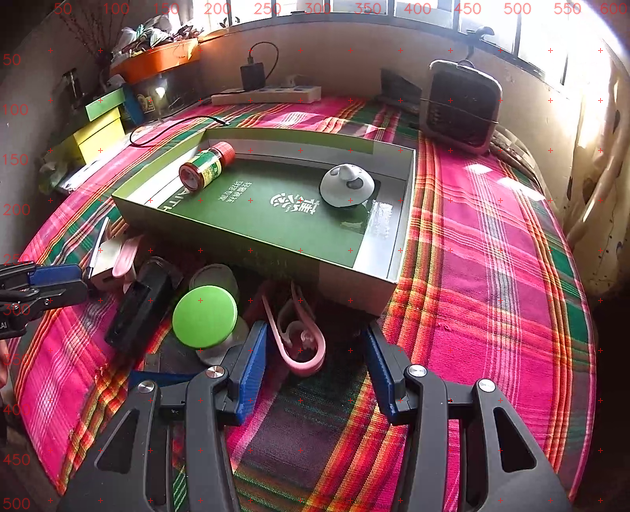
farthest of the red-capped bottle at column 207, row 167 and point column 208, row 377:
red-capped bottle at column 207, row 167
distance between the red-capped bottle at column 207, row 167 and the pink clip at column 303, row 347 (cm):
18
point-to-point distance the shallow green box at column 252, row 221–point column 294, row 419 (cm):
14
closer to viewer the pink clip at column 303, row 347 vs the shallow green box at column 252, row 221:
pink clip
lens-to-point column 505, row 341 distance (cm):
11
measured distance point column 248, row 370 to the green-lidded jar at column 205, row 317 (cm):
4
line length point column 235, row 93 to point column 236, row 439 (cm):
60
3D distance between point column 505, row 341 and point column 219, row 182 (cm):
27
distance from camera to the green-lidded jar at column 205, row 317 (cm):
10
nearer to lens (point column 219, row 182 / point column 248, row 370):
point column 248, row 370
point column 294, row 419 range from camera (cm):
10
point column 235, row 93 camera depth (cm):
43
